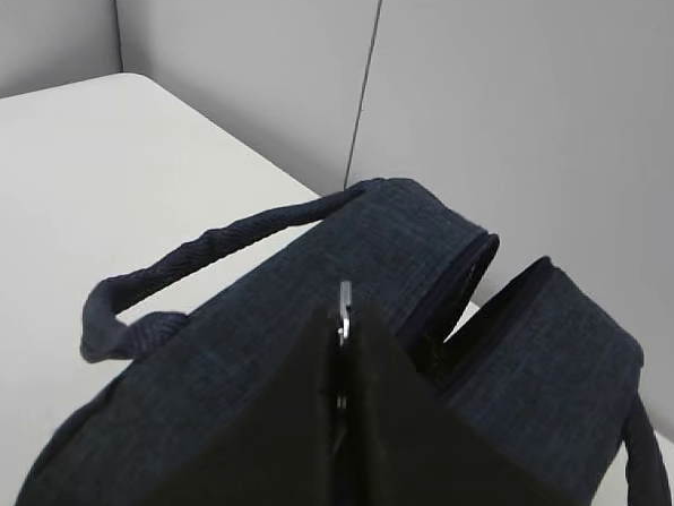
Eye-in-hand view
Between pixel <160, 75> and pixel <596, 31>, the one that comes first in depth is pixel <596, 31>.
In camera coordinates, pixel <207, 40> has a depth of 660 millimeters.
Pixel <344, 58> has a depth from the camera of 525 millimeters.
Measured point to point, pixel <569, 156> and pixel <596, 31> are 88 millimeters apart.
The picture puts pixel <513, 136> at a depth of 431 millimeters.
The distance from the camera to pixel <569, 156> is 404 millimeters.
